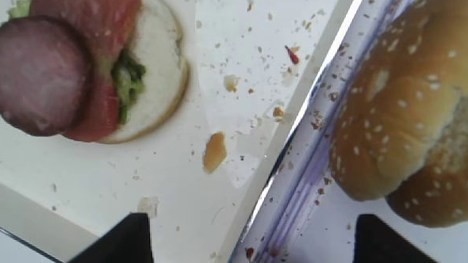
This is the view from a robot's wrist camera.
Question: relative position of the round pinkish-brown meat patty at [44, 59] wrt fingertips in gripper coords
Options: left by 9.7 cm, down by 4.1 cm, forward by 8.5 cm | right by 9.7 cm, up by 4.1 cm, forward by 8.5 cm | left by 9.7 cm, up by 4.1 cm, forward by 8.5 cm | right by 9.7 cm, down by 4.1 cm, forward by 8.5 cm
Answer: left by 9.7 cm, up by 4.1 cm, forward by 8.5 cm

